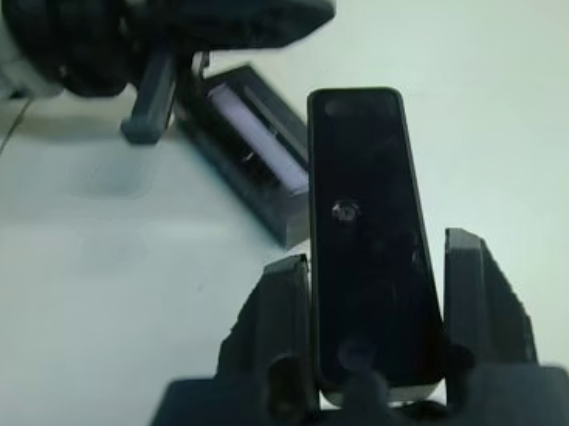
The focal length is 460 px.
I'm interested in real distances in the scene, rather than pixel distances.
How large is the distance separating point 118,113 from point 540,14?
373mm

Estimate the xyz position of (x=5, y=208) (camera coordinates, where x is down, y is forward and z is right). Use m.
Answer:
(-0.001, 0.271, -0.141)

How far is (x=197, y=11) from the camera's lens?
237 millimetres

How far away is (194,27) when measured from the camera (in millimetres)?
242

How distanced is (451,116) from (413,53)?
0.227 ft

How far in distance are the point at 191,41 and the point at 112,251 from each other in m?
0.112

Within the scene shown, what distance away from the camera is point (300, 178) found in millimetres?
259

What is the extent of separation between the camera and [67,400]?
0.703 ft

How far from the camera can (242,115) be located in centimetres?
28.6

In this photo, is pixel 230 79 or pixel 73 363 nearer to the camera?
pixel 73 363

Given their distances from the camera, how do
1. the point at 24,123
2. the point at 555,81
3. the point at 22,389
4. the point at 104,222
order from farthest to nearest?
the point at 555,81
the point at 24,123
the point at 104,222
the point at 22,389

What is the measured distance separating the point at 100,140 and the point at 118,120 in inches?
0.71

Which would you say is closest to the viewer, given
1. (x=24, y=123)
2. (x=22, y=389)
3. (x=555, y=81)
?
(x=22, y=389)

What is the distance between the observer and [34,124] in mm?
305

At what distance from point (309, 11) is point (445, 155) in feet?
0.433

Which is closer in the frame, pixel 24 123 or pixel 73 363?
pixel 73 363

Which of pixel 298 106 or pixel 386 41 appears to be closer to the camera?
pixel 298 106

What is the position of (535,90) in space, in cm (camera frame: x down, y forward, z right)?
(-10.0, 35.4, 20.0)

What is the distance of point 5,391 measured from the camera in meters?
0.217

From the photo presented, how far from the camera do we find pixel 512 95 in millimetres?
348

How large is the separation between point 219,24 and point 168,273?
0.124 m

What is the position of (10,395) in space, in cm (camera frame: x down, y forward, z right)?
(8.0, 21.5, -11.7)

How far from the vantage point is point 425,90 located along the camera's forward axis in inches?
13.56
